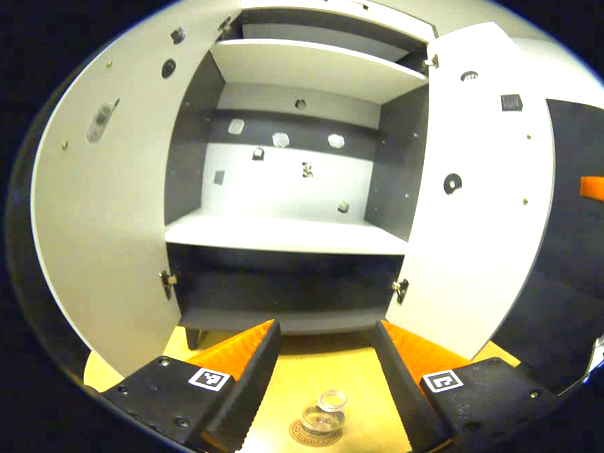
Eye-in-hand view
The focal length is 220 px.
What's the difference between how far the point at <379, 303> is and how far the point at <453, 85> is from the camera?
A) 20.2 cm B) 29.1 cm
A
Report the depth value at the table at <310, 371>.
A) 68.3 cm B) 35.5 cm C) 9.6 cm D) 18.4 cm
B
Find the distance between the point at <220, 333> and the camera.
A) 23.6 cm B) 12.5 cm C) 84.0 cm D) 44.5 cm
D
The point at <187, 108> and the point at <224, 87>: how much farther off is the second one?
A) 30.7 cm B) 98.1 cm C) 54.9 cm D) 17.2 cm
D
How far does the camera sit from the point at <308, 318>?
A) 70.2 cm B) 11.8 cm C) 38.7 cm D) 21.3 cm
C
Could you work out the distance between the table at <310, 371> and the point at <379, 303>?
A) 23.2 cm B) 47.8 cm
A
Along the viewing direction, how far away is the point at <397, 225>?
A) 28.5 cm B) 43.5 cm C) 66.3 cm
B
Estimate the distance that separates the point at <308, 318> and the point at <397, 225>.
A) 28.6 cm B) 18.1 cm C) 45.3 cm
A
